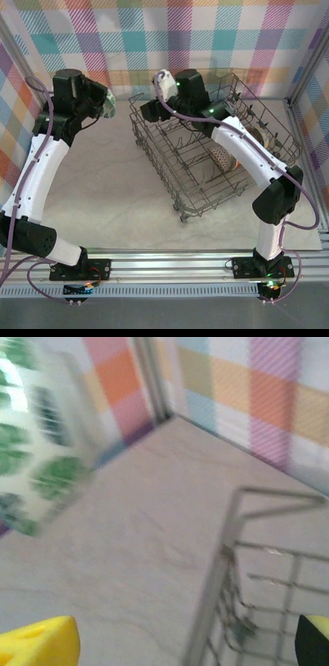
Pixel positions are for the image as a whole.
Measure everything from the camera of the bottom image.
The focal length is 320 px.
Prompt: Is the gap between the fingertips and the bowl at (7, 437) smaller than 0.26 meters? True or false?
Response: True

